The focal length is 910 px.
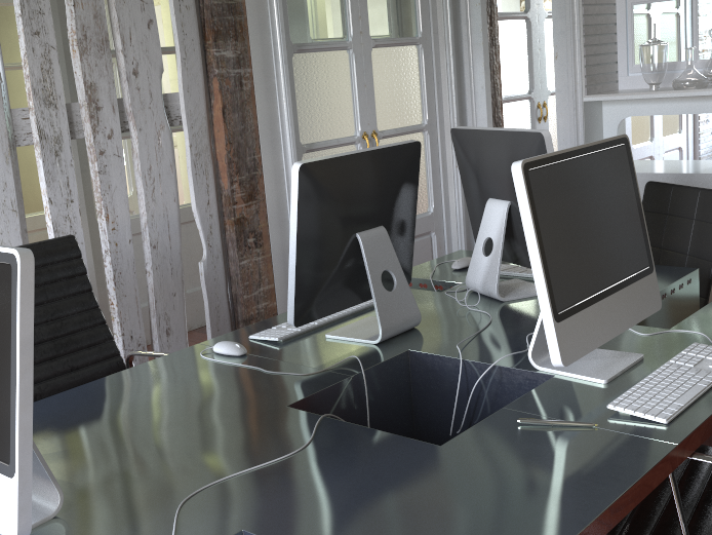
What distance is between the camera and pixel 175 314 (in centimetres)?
333

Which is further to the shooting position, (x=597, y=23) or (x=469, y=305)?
(x=597, y=23)

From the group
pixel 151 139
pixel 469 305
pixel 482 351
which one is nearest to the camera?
pixel 482 351

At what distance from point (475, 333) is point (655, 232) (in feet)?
4.31

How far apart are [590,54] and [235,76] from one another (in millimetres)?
1717

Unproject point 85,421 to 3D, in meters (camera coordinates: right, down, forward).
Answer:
(-0.58, 0.33, 1.94)

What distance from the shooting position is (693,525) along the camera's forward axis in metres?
1.87

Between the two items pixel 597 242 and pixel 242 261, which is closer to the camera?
pixel 597 242

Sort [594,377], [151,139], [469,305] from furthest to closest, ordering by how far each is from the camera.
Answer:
[151,139] > [469,305] > [594,377]

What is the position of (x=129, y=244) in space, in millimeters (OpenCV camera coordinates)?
(-790, -79, 3147)

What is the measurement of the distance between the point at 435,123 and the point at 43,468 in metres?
3.26

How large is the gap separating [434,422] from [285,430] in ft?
1.82

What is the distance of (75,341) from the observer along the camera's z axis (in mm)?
2564

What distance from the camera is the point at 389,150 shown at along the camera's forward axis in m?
2.37

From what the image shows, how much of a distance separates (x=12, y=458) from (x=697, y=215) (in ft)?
8.29

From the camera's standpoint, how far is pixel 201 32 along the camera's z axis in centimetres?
333

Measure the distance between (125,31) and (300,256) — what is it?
4.38 feet

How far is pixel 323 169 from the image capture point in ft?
7.16

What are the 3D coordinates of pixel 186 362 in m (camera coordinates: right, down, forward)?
(-0.43, 0.24, 2.29)

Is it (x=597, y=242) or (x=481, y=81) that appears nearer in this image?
(x=597, y=242)

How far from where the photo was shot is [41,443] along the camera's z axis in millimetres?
1839

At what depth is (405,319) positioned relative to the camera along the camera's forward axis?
236 cm

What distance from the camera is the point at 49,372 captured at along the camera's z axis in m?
2.49
